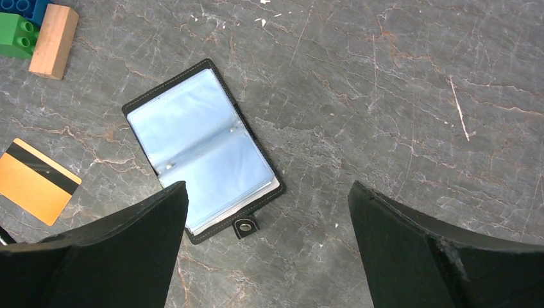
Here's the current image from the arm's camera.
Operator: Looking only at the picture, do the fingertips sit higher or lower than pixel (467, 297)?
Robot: Higher
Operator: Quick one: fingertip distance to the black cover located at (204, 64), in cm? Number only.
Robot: 18.5
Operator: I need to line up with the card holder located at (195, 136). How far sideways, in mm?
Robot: left: 72
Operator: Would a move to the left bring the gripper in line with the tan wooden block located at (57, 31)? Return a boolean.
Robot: True
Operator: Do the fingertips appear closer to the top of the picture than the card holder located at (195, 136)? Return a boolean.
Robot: False
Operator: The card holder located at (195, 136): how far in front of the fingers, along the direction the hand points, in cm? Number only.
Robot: 10.4
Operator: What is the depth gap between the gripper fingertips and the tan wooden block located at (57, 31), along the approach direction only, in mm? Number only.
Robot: 194
